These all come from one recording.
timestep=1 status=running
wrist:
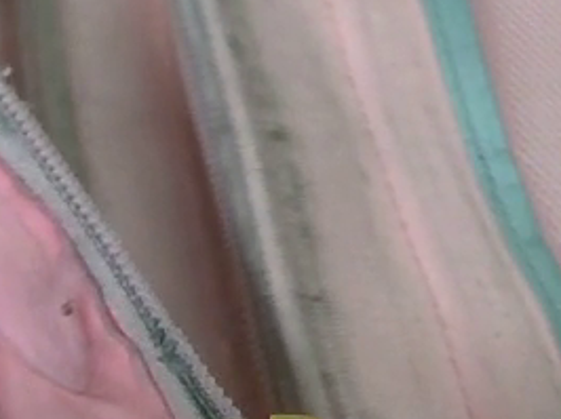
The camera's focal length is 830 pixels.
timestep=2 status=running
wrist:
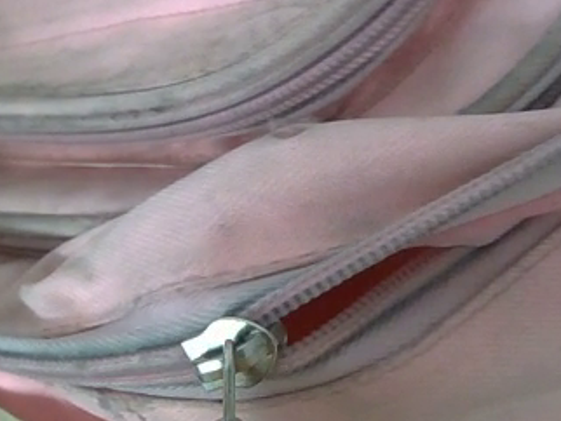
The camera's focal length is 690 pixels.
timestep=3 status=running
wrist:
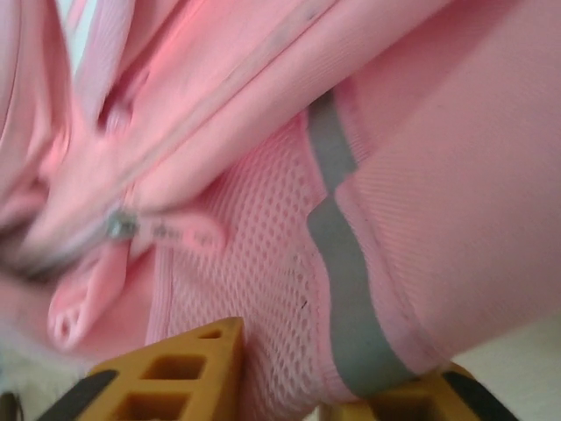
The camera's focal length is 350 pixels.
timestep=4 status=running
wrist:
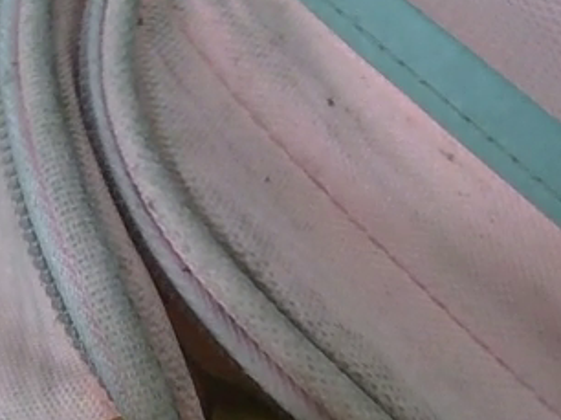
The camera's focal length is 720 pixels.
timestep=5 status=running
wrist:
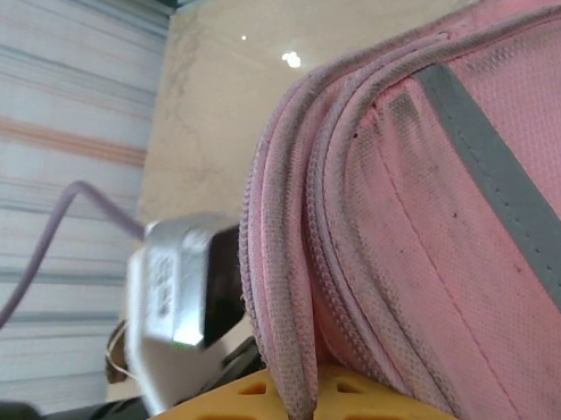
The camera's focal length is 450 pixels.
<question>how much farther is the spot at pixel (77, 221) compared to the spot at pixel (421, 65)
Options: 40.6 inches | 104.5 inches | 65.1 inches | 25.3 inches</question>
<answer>25.3 inches</answer>
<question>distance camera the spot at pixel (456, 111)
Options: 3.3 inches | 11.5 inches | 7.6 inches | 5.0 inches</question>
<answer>5.0 inches</answer>
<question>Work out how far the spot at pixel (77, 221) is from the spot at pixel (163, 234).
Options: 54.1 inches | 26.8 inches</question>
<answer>26.8 inches</answer>
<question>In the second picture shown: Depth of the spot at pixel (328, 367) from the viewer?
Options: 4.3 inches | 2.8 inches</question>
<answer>4.3 inches</answer>
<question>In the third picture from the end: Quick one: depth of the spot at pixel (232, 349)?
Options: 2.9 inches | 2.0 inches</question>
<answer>2.9 inches</answer>
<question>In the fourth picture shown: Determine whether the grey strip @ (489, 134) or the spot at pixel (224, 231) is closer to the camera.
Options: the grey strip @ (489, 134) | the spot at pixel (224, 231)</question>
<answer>the spot at pixel (224, 231)</answer>
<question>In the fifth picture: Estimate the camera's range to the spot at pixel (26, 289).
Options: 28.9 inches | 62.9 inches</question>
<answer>28.9 inches</answer>
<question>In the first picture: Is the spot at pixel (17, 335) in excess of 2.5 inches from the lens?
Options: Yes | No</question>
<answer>Yes</answer>
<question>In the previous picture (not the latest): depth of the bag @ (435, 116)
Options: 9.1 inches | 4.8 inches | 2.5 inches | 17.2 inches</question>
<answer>4.8 inches</answer>
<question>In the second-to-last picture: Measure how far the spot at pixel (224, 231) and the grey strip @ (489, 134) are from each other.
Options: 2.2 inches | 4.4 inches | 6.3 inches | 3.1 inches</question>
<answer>2.2 inches</answer>
